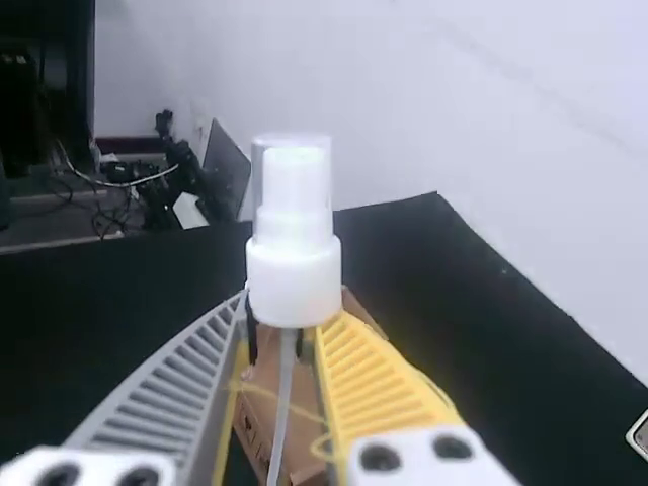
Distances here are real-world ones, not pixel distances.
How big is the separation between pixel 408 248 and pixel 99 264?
1.316ft

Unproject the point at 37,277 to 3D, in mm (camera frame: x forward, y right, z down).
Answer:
(461, -273, 40)

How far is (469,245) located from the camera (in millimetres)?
689

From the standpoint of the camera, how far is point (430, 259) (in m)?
0.654

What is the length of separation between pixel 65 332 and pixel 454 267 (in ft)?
1.591

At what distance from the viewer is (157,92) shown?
135.7 cm

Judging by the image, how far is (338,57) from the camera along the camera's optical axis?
801 millimetres

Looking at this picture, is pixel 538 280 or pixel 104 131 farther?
pixel 104 131

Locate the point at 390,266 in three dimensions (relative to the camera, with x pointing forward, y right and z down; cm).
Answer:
(61.8, 10.4, 3.9)

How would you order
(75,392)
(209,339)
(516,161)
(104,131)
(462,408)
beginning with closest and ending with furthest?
1. (209,339)
2. (75,392)
3. (462,408)
4. (516,161)
5. (104,131)

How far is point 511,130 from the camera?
593mm

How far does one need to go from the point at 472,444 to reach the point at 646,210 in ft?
1.748

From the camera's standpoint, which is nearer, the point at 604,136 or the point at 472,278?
the point at 604,136

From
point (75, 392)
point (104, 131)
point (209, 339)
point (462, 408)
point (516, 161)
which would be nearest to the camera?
point (209, 339)

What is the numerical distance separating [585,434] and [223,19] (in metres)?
1.029

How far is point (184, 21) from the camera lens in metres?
1.191

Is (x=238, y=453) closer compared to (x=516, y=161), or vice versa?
(x=238, y=453)

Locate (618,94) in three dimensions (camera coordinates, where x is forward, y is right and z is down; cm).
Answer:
(49.3, 32.7, -15.3)

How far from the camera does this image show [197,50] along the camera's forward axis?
1.169m

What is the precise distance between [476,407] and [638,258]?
9.60 inches

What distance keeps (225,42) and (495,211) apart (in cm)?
74.9

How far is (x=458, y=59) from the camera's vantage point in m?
0.632

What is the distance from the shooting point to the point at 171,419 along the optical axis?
0.086 m
